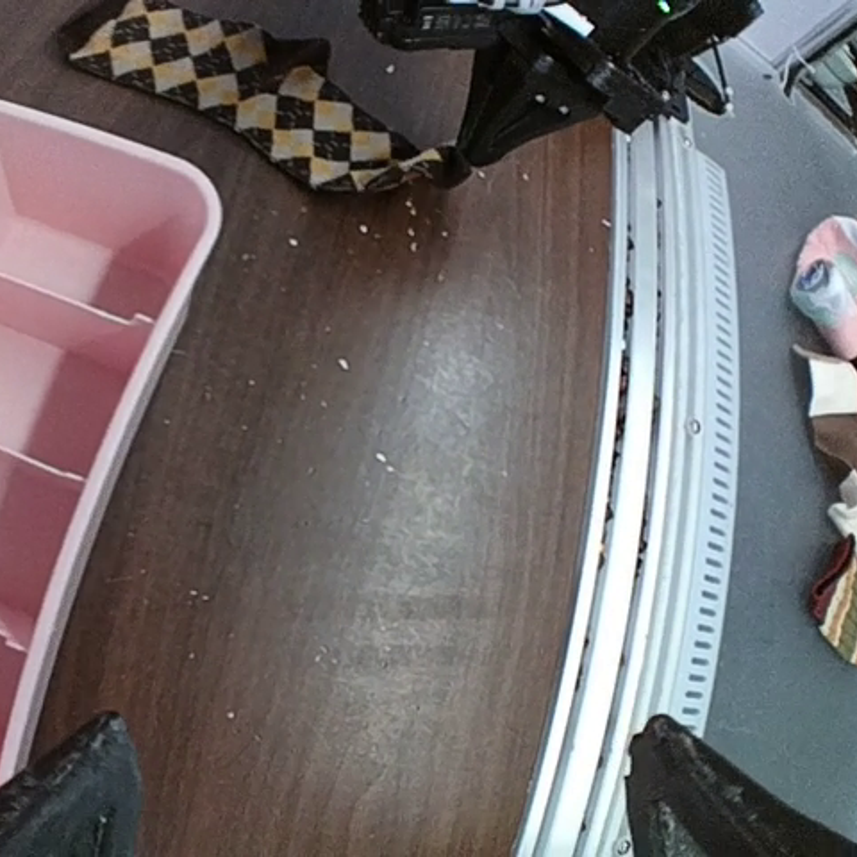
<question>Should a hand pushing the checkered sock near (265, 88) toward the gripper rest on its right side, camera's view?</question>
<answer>no</answer>
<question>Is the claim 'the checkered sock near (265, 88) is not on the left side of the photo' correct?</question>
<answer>no</answer>
